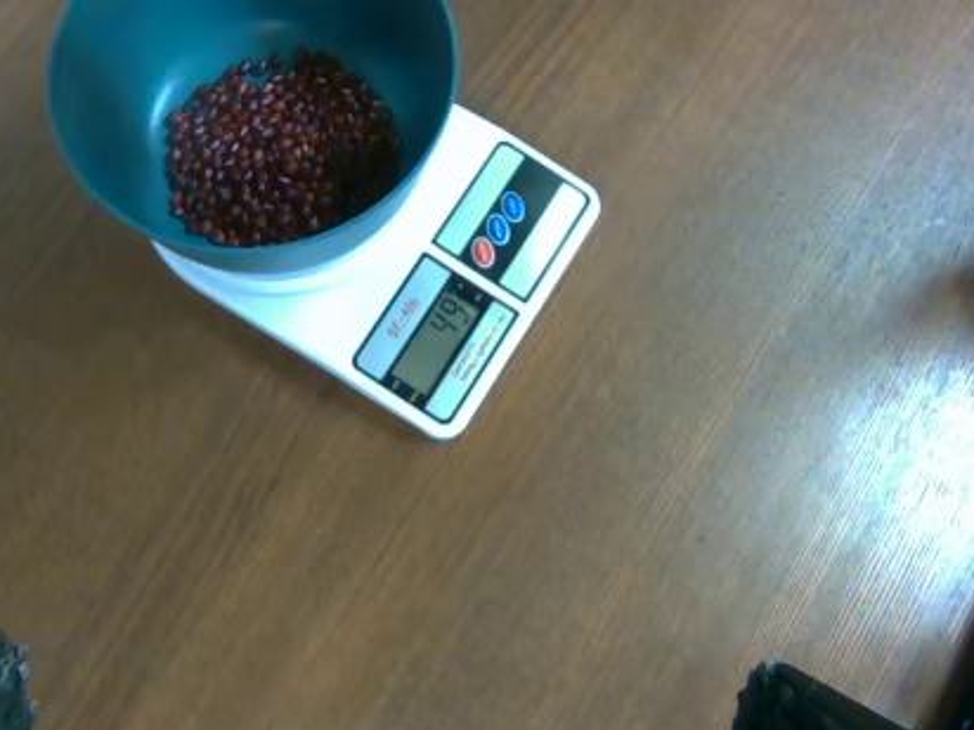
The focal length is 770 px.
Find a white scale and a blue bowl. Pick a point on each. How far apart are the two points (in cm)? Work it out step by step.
White scale: at (410, 315), depth ≈ 37.4 cm
Blue bowl: at (143, 48), depth ≈ 35.5 cm
Offset across the image ≈ 17.4 cm
Depth offset = 37.4 - 35.5 = 1.9 cm
Straight-line distance = √(offset across the image² + depth offset²) = √(17.4² + 1.9²) = 17.5 cm
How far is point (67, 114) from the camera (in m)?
0.314
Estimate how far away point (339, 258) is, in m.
0.345
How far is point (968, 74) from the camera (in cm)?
42.1
